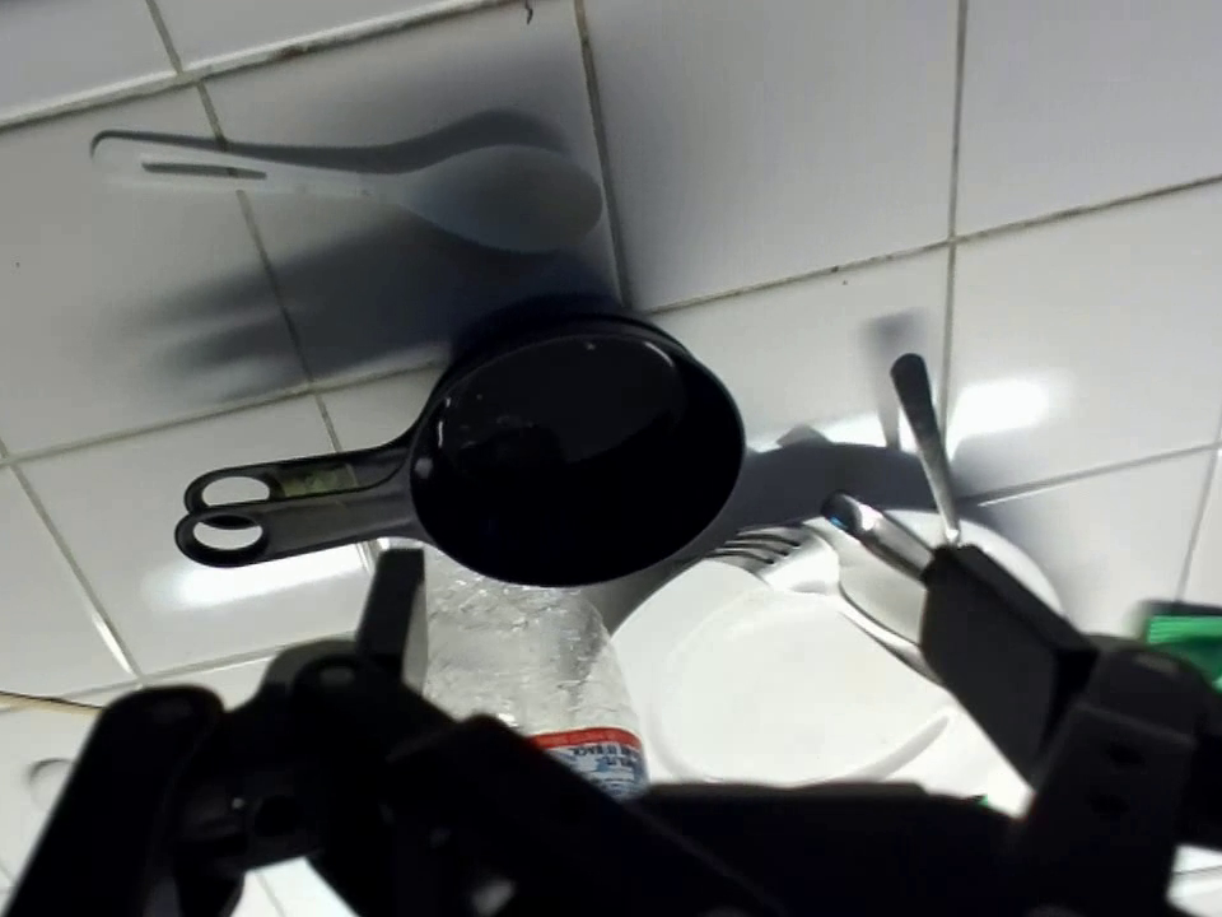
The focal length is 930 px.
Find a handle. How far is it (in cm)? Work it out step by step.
Pixel: (157, 163)
Edges: (92, 157), (389, 180)
Span in pixels = √((389 − 92)² + (180 − 157)²) = 298 px
True span ≈ 8.8 cm
Distance = focal length × true span ÷ span in pixels = 930 × 8.8 ÷ 298 = 27.5 cm
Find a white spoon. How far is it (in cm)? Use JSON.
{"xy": [507, 195], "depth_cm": 28.7}
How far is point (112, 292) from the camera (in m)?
0.30
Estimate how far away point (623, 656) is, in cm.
37.6
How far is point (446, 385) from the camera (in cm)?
28.5
